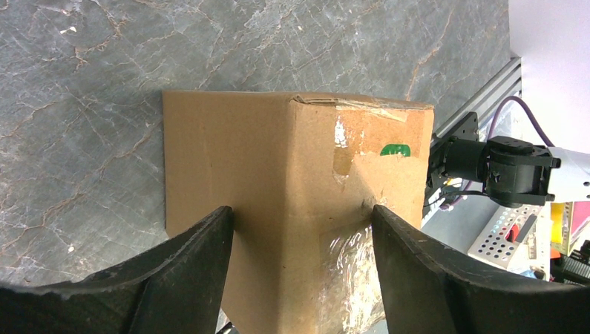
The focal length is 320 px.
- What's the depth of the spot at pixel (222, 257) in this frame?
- Approximately 123 millimeters
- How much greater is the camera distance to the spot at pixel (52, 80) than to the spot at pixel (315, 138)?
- Approximately 92 millimeters
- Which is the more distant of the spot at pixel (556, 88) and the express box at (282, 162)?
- The spot at pixel (556, 88)
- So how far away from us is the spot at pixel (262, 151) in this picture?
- Approximately 129 millimeters
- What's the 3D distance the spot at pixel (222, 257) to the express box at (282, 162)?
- Approximately 43 millimeters
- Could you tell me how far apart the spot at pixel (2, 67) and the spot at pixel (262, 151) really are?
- Approximately 184 millimeters
